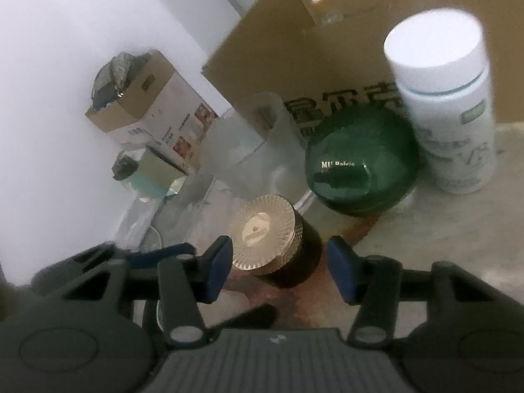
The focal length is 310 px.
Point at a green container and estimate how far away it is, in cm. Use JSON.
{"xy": [363, 160], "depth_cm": 18.1}
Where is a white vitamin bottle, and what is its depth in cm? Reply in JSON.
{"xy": [435, 52], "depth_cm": 12.0}
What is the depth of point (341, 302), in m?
0.190
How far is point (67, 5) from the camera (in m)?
1.066
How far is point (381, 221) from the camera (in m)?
0.210
